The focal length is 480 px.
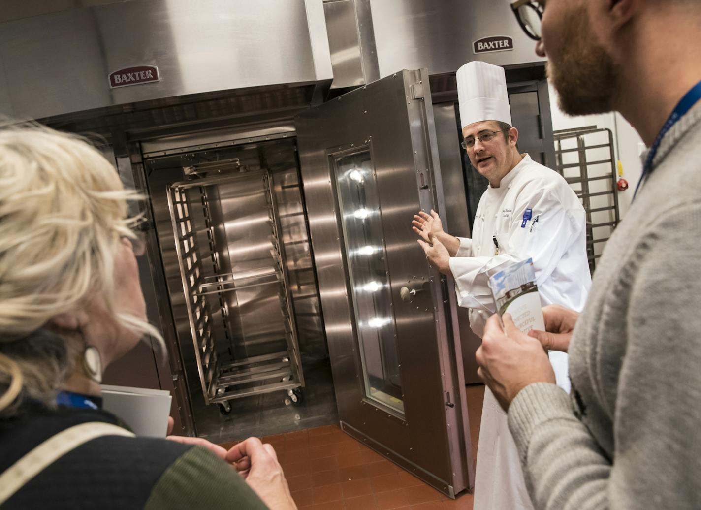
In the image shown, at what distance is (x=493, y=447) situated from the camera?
6.83 ft

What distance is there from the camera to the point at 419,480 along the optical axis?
2.75m

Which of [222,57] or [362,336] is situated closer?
[222,57]

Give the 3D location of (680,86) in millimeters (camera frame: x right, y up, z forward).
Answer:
(433, 221, 625)

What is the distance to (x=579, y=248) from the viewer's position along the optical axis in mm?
2080

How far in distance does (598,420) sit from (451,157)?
3020mm

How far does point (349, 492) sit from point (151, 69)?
2.60 meters

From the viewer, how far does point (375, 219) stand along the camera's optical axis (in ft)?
9.15

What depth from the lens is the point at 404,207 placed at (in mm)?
2420

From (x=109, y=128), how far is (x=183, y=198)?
1116 millimetres

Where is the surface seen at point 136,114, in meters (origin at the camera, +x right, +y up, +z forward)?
(-1.32, 0.86, 2.93)

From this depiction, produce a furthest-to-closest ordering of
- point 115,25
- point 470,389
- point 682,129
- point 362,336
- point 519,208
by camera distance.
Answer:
point 470,389, point 362,336, point 115,25, point 519,208, point 682,129

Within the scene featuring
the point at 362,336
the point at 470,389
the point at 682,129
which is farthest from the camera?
the point at 470,389

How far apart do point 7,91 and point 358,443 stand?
300 centimetres

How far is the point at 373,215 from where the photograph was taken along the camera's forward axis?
9.20 feet

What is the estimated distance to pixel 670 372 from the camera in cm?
48

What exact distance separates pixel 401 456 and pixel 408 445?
0.46 ft

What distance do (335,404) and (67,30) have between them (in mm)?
3117

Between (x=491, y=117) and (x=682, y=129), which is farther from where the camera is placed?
(x=491, y=117)

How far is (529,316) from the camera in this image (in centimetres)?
115

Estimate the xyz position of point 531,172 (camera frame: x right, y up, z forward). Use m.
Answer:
(0.80, 0.37, 2.11)

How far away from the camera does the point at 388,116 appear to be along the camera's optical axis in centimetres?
239

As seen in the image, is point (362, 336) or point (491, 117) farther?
point (362, 336)
